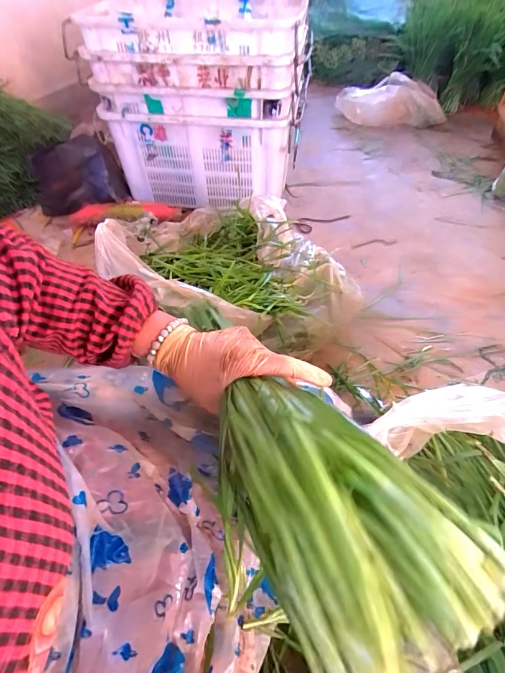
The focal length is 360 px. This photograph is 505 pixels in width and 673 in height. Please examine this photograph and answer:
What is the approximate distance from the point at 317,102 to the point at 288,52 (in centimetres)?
120.8

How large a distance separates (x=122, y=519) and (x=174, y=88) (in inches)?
49.49

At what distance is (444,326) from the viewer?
3.449 ft

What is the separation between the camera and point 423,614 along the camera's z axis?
9.67 inches

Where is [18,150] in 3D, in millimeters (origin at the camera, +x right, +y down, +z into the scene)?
(-971, -775, 1504)

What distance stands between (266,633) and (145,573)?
0.240 m

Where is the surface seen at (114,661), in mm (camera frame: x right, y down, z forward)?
(-94, 221, 246)

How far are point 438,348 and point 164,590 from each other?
0.934m

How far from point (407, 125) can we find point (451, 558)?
218.9cm

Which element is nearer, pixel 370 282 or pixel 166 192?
pixel 370 282

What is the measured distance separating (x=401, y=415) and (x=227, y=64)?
1.109 meters

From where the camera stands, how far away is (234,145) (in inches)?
49.13

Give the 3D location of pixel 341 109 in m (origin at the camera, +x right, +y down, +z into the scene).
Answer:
(0.496, -1.264, 2.012)

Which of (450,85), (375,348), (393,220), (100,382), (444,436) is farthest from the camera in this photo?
(450,85)

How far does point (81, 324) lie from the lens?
36.6 centimetres

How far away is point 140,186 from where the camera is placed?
4.823ft

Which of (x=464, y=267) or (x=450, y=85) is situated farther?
(x=450, y=85)

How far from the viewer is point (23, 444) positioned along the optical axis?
21.0 cm

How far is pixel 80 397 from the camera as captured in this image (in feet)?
1.372

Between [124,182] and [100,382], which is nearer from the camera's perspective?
[100,382]

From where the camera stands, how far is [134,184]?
146.7 cm

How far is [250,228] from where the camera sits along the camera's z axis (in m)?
0.960

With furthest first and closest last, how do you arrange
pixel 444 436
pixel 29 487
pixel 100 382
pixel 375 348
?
pixel 375 348
pixel 444 436
pixel 100 382
pixel 29 487
